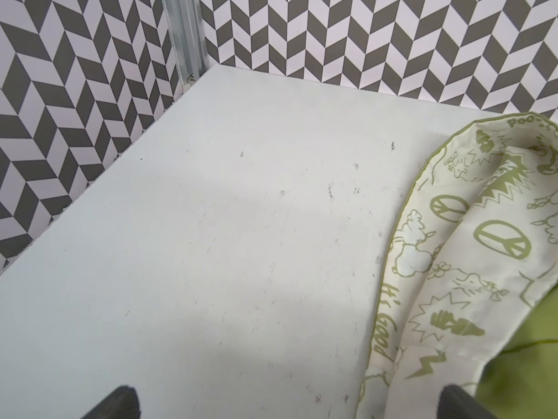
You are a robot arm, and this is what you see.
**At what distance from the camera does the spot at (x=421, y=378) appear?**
6.3 inches.

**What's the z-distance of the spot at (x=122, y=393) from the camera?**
3.2 inches.

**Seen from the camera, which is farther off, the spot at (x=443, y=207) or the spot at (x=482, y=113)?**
The spot at (x=482, y=113).

